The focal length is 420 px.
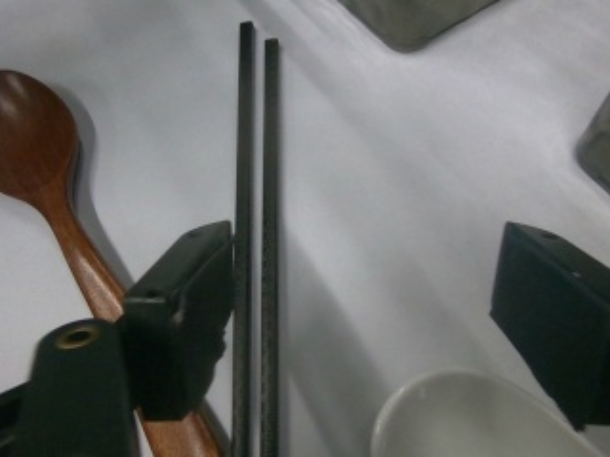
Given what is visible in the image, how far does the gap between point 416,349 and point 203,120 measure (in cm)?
12.1

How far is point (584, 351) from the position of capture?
65mm

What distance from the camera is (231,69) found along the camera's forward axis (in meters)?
0.18

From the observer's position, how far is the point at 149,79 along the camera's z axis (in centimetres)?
18.8

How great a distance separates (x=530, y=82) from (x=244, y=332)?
13.8 centimetres

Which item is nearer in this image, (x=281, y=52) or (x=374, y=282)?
(x=374, y=282)

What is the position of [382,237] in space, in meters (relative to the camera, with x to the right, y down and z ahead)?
(0.026, 0.003, 0.136)

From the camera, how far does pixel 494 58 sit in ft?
0.53

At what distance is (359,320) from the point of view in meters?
0.12

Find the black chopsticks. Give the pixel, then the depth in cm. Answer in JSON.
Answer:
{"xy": [271, 237], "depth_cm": 14.2}

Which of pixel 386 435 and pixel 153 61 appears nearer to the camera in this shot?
pixel 386 435

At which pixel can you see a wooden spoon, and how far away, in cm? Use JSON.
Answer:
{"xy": [37, 160], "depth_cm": 16.1}

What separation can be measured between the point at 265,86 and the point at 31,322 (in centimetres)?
12.3

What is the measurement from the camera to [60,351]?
0.06m

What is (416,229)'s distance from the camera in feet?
0.44

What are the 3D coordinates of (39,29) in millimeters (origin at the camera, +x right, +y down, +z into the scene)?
(-137, -103, 218)

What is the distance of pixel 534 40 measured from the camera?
0.531 feet

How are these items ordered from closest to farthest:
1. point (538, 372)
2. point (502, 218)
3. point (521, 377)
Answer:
point (538, 372) → point (521, 377) → point (502, 218)

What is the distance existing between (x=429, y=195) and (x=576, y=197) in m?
0.05
